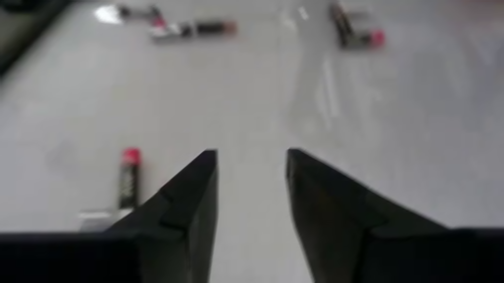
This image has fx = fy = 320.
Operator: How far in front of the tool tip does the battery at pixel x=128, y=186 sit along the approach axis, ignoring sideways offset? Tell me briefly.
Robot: 4.0in in the pointing direction.
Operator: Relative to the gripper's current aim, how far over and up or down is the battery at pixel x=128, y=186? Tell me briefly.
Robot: Go 3.1in left and 3.0in down.
